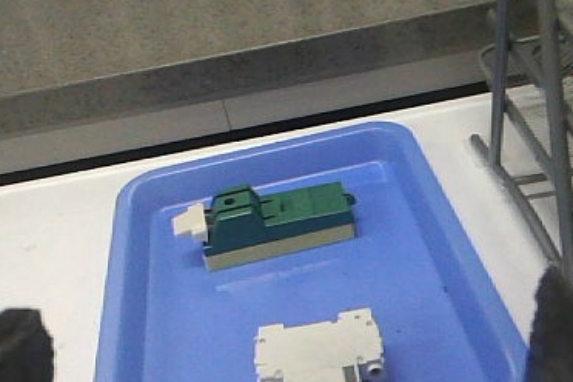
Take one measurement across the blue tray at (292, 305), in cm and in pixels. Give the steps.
Real size ≈ 26.0 cm
Endpoints: (101, 328), (490, 282)
Size in pixels = √((490 - 101)² + (328 - 282)²) = 392 px
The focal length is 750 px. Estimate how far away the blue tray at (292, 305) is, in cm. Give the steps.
Depth = focal length · real size / size in pixels = 750 · 26.0 / 392 = 49.7 cm
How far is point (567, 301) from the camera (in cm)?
10.3
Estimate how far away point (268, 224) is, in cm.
57.0
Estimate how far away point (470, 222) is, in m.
0.580
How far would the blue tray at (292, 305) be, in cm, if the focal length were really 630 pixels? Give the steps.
Depth = focal length · real size / size in pixels = 630 · 26.0 / 392 = 41.8 cm
